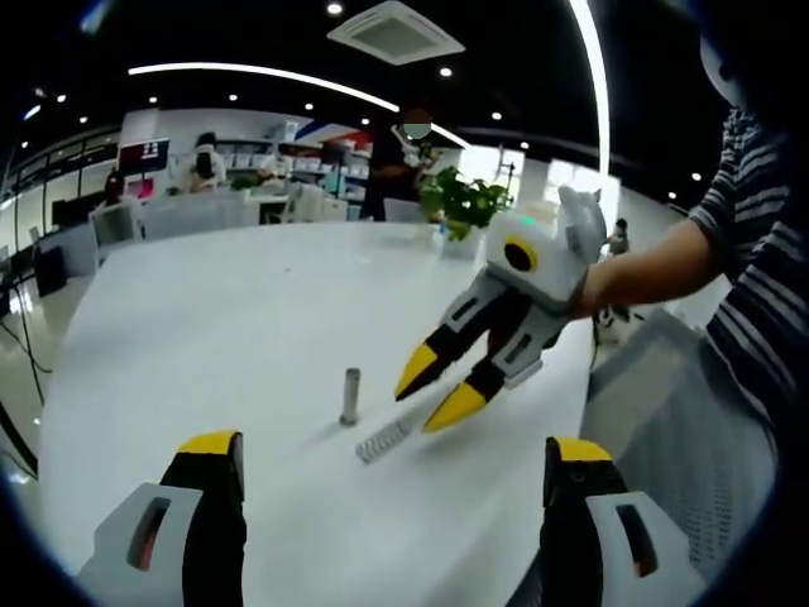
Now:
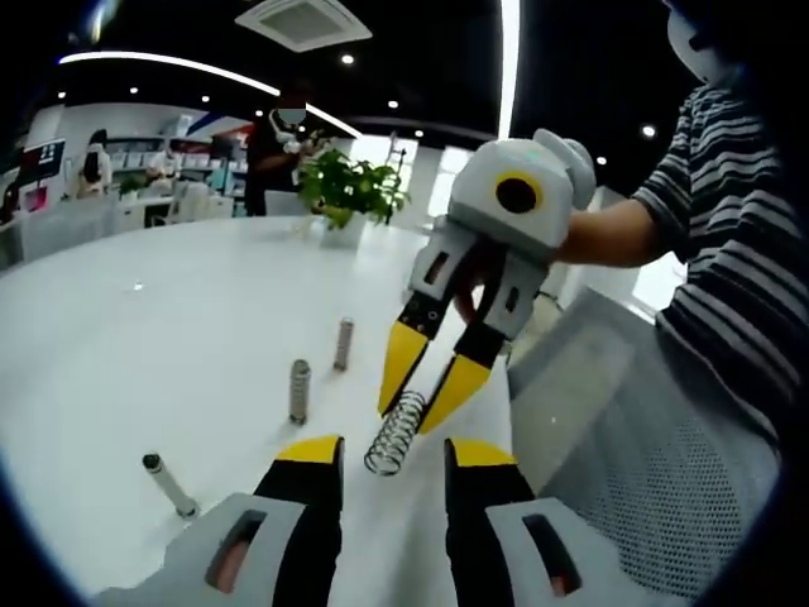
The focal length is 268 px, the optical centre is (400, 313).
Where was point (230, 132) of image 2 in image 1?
[338, 138]
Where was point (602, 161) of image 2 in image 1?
[697, 177]
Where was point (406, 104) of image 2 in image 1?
[509, 116]
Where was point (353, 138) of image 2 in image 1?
[461, 148]
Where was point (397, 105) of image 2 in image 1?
[500, 117]
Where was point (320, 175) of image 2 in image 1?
[439, 189]
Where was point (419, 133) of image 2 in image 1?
[524, 145]
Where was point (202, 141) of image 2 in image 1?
[312, 146]
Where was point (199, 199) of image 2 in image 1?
[314, 200]
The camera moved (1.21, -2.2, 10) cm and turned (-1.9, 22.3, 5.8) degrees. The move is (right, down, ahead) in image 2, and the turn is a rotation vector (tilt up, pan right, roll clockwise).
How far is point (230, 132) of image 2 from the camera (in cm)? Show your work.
Match in image 1: (338, 138)
Lens distortion: too large to triangulate
Estimated depth ~ 338.1 cm
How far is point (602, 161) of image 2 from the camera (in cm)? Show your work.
Match in image 1: (697, 177)
Lens distortion: too large to triangulate
Estimated depth ~ 279.9 cm
